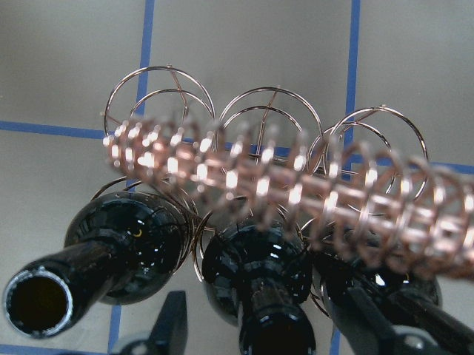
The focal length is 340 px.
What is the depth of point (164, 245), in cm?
20.7
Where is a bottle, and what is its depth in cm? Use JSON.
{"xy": [255, 270], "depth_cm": 18.5}
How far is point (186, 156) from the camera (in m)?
0.17
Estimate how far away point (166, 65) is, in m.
0.38
